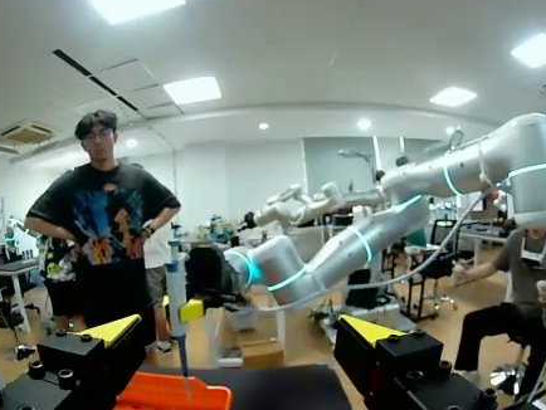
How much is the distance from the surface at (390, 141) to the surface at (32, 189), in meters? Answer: 7.687 meters.
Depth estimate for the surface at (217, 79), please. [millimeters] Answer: 2754 millimeters.
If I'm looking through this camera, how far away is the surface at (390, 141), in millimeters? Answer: 5528 millimeters.
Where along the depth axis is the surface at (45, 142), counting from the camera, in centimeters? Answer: 312.9 centimeters.
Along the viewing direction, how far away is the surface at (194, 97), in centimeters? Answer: 302.8 centimeters.
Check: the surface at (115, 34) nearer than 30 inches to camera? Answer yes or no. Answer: No.
